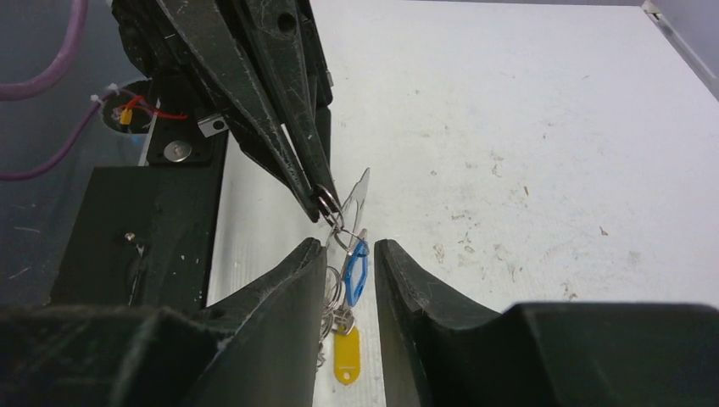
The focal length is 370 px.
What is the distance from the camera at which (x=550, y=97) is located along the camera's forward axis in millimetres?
517

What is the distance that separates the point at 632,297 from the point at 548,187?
141mm

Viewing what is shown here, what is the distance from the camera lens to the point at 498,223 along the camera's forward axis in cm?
40.2

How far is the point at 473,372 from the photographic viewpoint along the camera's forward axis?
0.05m

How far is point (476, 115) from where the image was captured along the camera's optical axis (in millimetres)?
486

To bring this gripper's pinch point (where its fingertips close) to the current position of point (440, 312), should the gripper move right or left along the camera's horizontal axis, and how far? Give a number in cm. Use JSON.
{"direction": "right", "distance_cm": 2.0}

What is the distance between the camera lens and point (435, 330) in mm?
55

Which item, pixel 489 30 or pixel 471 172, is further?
pixel 489 30

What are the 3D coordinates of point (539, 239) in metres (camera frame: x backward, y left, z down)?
(-0.395, -0.197, 0.040)

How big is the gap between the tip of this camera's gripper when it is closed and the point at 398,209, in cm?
25.8

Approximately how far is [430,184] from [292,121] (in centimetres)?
29.1

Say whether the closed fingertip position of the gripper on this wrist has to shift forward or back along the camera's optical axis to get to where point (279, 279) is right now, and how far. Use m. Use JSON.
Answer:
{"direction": "back", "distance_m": 0.050}

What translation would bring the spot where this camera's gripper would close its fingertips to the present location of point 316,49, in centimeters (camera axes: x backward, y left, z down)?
(-4.2, 1.8, -9.8)

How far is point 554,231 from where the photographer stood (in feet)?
1.32

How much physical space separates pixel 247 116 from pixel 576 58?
1.965 ft

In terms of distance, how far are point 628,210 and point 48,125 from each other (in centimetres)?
68.5

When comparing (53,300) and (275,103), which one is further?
(53,300)

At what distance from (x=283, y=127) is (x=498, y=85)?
0.45 metres

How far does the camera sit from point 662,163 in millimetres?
467

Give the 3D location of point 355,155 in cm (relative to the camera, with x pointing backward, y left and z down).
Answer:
(-43.6, 0.1, -5.6)

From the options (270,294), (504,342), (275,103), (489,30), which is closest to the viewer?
(504,342)

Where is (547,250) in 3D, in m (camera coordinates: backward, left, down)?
(-0.389, -0.202, 0.051)

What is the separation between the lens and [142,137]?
427 mm

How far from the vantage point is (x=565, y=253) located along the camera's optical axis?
0.39m

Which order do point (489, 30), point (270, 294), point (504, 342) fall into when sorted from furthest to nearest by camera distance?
point (489, 30)
point (270, 294)
point (504, 342)

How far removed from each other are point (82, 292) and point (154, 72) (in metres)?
0.22

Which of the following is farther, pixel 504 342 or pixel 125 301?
pixel 125 301
